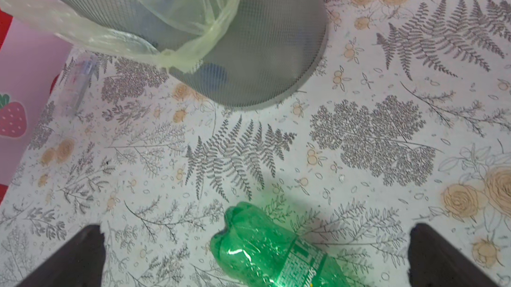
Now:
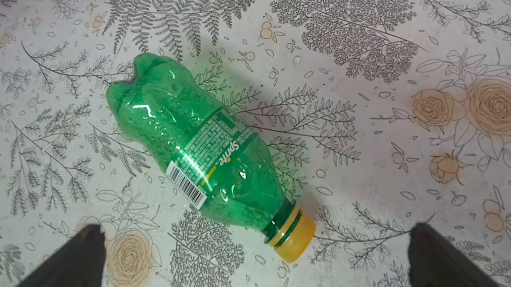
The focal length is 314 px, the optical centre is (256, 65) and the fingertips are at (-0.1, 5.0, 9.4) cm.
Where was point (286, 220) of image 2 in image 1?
out of view
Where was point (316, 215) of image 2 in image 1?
out of view
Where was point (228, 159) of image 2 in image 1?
[310, 284]
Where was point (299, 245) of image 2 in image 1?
out of view
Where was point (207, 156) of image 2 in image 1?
[294, 285]
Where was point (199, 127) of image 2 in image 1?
[282, 260]
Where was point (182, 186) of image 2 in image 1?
out of view
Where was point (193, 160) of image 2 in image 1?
out of view
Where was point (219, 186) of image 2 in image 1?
out of view
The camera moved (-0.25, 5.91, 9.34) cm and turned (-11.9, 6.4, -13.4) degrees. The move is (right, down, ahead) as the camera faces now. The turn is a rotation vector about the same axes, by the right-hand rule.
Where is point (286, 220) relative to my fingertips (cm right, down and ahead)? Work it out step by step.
Match in image 1: out of view, so can't triangulate
Depth ≈ 19.6 cm
Right of the camera ≈ 1.9 cm
Down from the camera ≈ 9.1 cm
From the fingertips = (right, down, depth) - fingertips = (1.9, 9.1, 19.6) - (-0.1, 5.0, 9.4) = (2.0, 4.1, 10.2) cm
Between the fingers? no
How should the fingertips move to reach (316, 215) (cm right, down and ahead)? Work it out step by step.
Match in image 1: out of view, so can't triangulate
Depth ≈ 22.2 cm
Right of the camera ≈ 4.3 cm
Down from the camera ≈ 9.9 cm
From the fingertips = (right, down, depth) - fingertips = (4.3, 9.9, 22.2) - (-0.1, 5.0, 9.4) = (4.4, 4.9, 12.8) cm
Between the fingers? no
